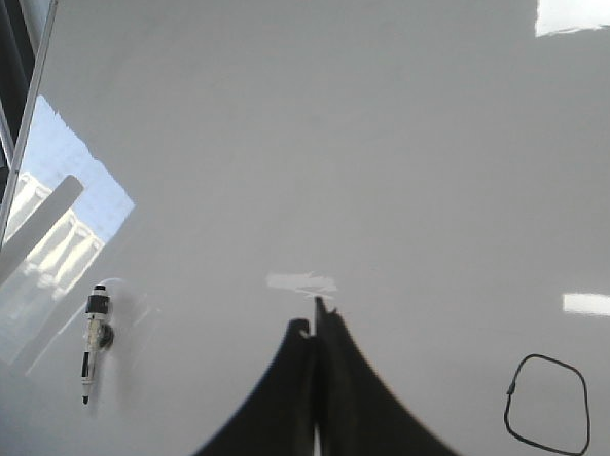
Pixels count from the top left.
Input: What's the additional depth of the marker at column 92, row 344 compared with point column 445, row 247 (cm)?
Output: 17.4 centimeters
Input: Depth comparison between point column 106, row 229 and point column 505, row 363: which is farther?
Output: Point column 106, row 229
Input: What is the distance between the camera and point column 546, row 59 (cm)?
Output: 44.3 centimeters
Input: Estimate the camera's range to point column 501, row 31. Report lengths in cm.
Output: 46.8 centimeters
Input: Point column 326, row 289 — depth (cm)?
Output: 50.2 centimeters
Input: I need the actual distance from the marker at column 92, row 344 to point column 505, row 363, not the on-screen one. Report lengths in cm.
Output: 47.5 centimeters
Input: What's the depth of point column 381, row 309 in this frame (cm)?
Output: 47.2 centimeters
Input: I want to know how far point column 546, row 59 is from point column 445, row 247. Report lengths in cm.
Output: 18.6 centimeters
